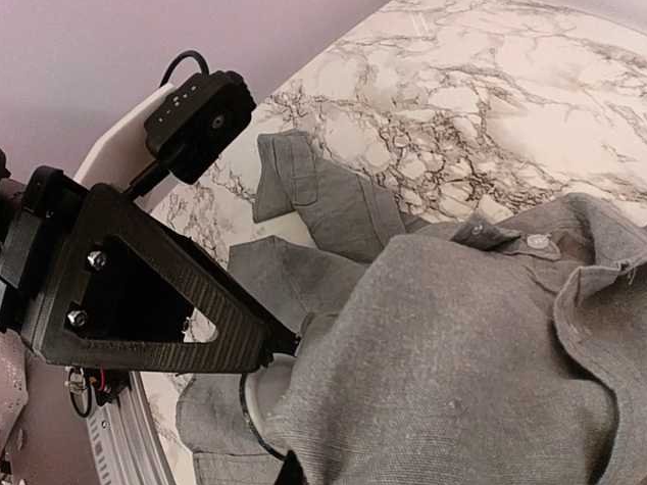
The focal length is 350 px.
Question: Please verify whether the lens is less than 20 centimetres from the spot at (412, 193).
Answer: no

Question: Depth estimate for the spot at (115, 354), please. A rough figure will do.
Answer: 10 centimetres from the camera.

Question: I want the one farther from the camera, the spot at (550, 245) or the spot at (115, 324).
Answer: The spot at (550, 245) is more distant.

Question: What's the z-distance of the spot at (182, 90) from the camera? A rough figure will do.
Answer: The spot at (182, 90) sits about 14 centimetres away.

Question: What's the depth to the spot at (134, 445)? A rough figure will do.
Answer: It's roughly 30 centimetres from the lens.

Question: I'd like the distance from the camera to the spot at (514, 16). A rough figure will do.
Answer: 34 centimetres or so.

Question: Tell me the distance between the spot at (550, 245) and the spot at (412, 193). A rough figure will do.
Answer: 13 centimetres

